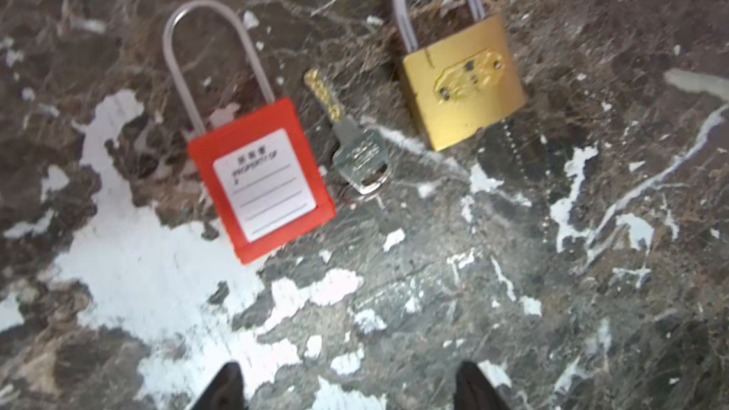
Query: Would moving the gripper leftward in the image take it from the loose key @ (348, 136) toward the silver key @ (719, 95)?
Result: no
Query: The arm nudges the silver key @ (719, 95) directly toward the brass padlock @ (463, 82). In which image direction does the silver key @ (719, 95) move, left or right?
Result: left
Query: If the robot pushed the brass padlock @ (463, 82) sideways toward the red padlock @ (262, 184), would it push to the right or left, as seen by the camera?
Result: left
